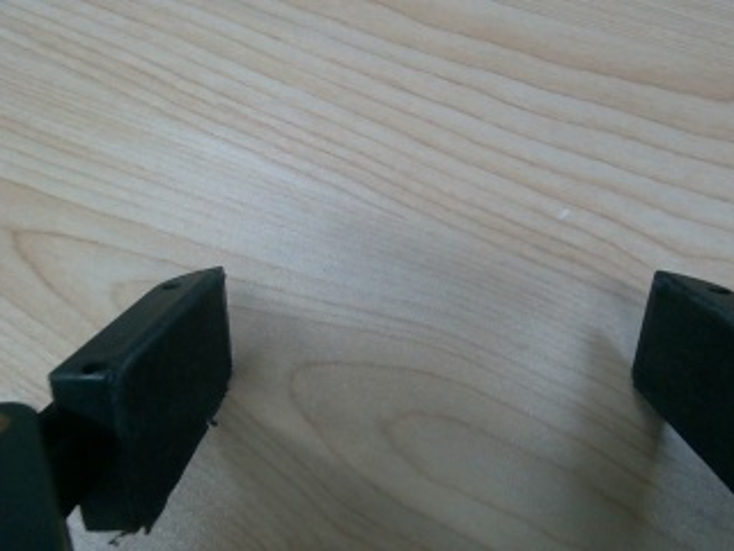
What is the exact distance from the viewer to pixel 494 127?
0.434ft

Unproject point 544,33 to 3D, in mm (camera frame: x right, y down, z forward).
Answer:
(54, -73, 148)

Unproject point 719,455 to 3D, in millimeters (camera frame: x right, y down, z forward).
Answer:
(51, 26, 71)

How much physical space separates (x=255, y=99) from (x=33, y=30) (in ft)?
0.255

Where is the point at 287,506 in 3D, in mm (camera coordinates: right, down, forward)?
(-15, 43, 93)

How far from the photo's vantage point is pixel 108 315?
0.111 metres

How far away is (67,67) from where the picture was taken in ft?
0.482

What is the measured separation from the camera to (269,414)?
100 mm

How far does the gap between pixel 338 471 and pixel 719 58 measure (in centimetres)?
15.6

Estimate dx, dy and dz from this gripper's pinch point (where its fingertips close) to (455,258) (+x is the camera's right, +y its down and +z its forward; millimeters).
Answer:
(8, -10, 3)

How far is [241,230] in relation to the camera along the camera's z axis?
0.120 m

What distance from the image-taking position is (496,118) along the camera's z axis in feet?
0.438

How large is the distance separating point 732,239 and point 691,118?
0.038 m

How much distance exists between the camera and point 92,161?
0.429 feet

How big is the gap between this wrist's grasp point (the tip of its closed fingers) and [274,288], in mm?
33

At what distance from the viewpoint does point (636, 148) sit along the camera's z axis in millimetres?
128

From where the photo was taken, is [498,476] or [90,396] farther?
[498,476]

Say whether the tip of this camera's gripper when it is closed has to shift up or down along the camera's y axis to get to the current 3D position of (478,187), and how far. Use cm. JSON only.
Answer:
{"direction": "up", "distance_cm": 2.8}

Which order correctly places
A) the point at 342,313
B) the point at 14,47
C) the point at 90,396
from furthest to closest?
1. the point at 14,47
2. the point at 342,313
3. the point at 90,396

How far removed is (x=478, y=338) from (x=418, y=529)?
39mm

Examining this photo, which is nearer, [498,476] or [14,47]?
[498,476]

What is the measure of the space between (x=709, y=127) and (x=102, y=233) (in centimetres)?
15.9

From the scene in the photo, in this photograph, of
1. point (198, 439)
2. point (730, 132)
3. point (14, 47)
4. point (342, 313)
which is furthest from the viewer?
point (14, 47)

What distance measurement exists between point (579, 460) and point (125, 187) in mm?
121

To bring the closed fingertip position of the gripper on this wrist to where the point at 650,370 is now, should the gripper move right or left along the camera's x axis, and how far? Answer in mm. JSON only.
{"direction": "right", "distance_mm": 40}

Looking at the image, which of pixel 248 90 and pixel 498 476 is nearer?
pixel 498 476

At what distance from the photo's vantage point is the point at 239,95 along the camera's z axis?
0.140m
